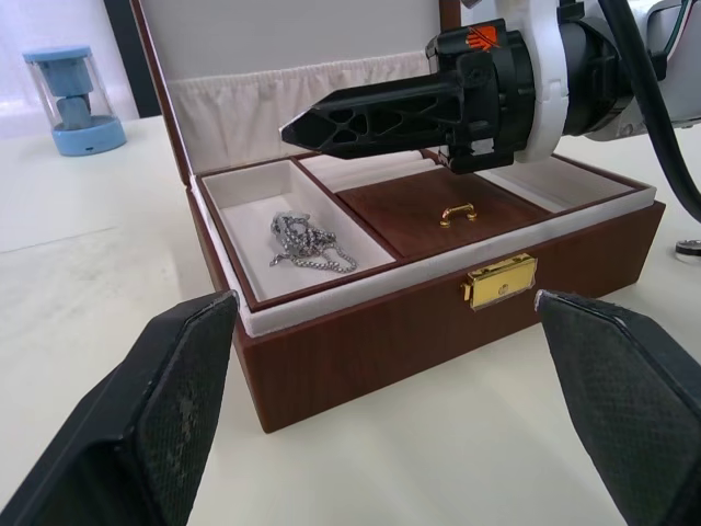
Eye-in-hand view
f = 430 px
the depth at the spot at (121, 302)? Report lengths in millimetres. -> 263mm.
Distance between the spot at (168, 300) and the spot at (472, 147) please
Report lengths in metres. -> 0.196m.
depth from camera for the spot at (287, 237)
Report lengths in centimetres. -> 22.8cm.
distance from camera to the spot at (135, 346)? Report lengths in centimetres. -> 6.9cm.
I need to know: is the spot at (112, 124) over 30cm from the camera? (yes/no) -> Yes.
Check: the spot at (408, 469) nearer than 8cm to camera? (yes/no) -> No.
